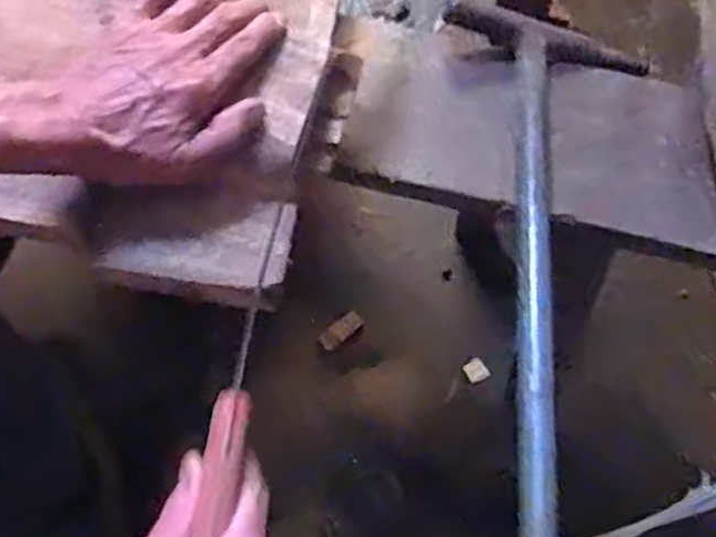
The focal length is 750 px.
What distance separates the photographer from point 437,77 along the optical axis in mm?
572

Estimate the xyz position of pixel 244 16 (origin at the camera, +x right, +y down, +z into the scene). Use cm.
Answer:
(-7.3, -16.4, 46.8)

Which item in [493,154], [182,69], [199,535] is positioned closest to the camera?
[199,535]

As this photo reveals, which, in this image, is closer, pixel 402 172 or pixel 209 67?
pixel 209 67

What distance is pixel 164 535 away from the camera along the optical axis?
1.237 ft

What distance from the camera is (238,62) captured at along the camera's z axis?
0.451 m

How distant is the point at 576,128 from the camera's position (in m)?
0.554

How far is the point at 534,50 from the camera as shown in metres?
0.555

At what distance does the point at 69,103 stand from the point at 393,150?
0.231 metres

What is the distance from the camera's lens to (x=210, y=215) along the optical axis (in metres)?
0.469

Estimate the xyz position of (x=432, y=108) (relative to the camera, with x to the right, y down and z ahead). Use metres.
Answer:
(0.054, -0.119, 0.557)

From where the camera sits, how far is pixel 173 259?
1.526 feet

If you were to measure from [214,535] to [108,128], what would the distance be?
0.232m

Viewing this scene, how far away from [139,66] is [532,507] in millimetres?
342

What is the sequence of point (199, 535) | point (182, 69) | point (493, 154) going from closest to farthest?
point (199, 535) < point (182, 69) < point (493, 154)

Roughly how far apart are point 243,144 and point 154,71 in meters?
0.071

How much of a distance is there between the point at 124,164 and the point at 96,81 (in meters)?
0.054

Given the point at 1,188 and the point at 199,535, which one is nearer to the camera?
the point at 199,535

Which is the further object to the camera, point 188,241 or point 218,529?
point 188,241

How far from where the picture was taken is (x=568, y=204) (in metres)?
0.539

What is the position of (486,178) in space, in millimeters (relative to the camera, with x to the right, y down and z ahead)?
(87, -64, 530)

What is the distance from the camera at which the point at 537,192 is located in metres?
0.521

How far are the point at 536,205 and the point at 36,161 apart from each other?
32.3cm
